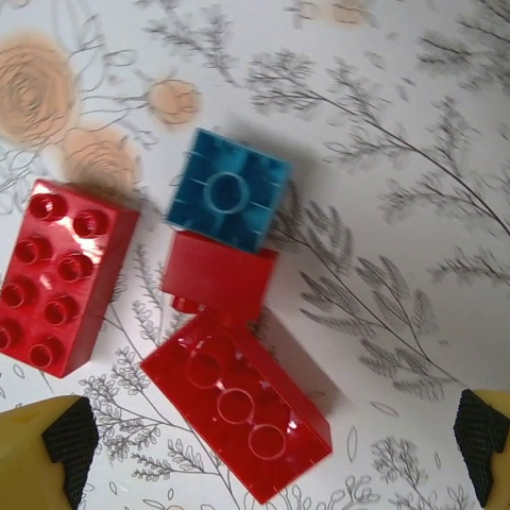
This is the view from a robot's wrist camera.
If the robot picked up the long red brick @ (236, 420), it would carry it to the red eight-stud brick @ (60, 276) by moving it to the left in the frame.
Considering only the image's vertical axis, the way the long red brick @ (236, 420) lies from the red eight-stud brick @ (60, 276) is down.
